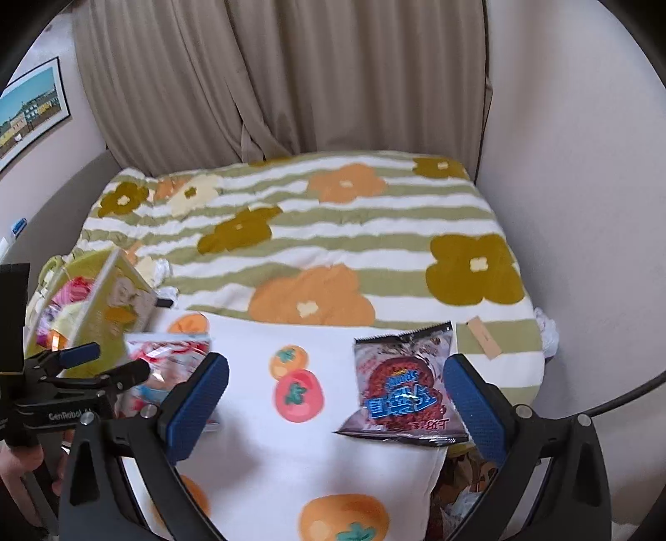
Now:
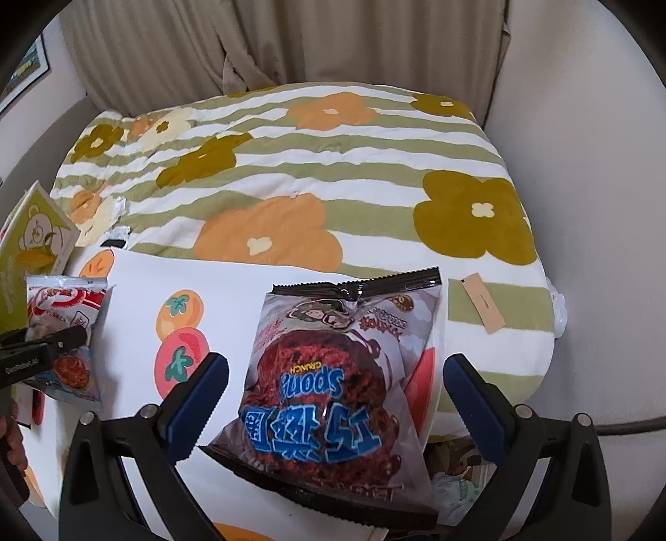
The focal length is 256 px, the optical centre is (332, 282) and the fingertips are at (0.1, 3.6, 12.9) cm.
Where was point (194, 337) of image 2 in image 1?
[305, 375]
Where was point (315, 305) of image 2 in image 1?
[389, 347]
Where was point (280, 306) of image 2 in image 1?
[369, 349]
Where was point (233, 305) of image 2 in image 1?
[331, 353]
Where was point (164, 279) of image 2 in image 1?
[262, 337]
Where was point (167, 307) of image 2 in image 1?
[277, 357]
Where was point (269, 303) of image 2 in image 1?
[360, 349]
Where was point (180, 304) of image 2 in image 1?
[288, 355]
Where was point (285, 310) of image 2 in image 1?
[375, 351]
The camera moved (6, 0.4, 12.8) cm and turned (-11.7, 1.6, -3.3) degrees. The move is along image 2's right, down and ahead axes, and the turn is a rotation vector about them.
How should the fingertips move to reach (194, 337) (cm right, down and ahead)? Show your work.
In image 1: (305, 375)
Lens distortion: too large to triangulate
Depth ≈ 16.9 cm
Right of the camera ≈ -10.4 cm
Down from the camera ≈ 4.1 cm
Offset = (right, down, depth) - fingertips = (-10.4, 4.1, 16.9) - (0.1, 3.6, 12.9) = (-10.5, 0.5, 4.0) cm
Would closing now pinch that exact spot? no
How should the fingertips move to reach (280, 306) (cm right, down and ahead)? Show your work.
In image 1: (369, 349)
Lens distortion: small
With the camera's turn undone = (369, 349) rotated by (11.7, -1.6, 3.3) degrees = (358, 297)
Disparity in x = 358 - 280 = 78 px
Pixels from centre = 358 - 332 = 26 px
Depth = (focal length * move right - pixels from centre * move ahead) / disparity = (256 * 6 - 26 * 12.8) / 78 = (1536 - 332.8) / 78 = 1203.2 / 78 = 15.4 cm
Right of the camera = (x - centre x) * depth / focal length = (280 - 332) * 15.4 / 256 = -3.1 cm
Down from the camera = (y - centre y) * depth / focal length = (306 - 282) * 15.4 / 256 = 1.4 cm
Offset = (right, down, depth) - fingertips = (-3.1, 1.4, 15.4) - (0.1, 3.6, 12.9) = (-3.2, -2.2, 2.5) cm
Would closing now pinch that exact spot? no
